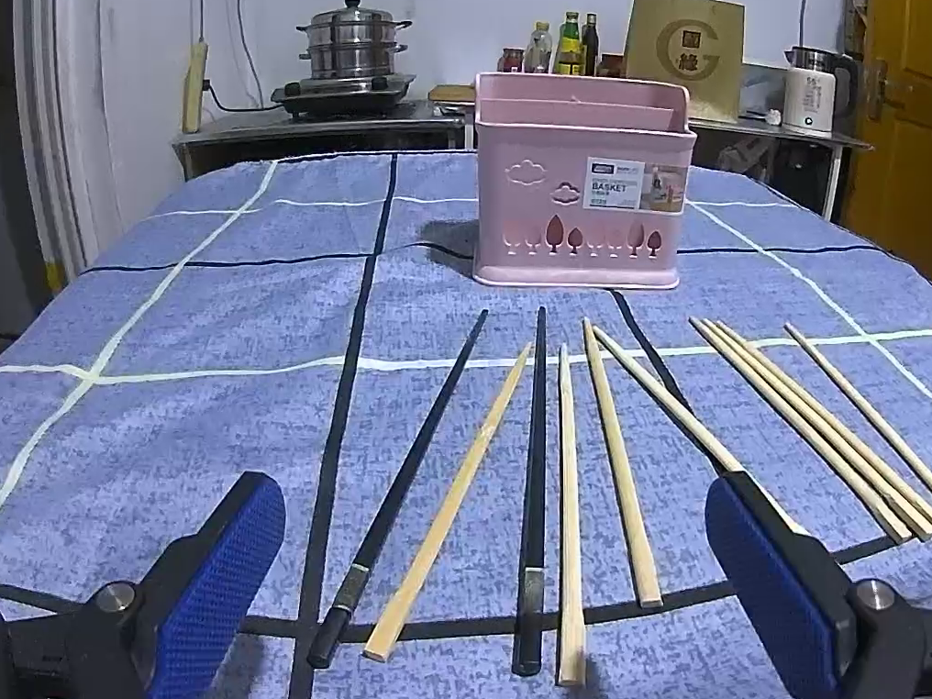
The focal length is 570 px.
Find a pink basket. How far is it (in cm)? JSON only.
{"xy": [582, 160], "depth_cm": 34.6}
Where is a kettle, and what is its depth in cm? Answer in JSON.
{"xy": [816, 98], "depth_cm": 121.8}
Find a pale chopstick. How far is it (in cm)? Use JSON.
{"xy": [383, 636], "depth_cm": 15.0}
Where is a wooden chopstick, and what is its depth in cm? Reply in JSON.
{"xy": [720, 342], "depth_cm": 31.5}
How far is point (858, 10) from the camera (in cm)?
126.5
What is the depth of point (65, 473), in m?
0.192
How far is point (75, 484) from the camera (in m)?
0.188
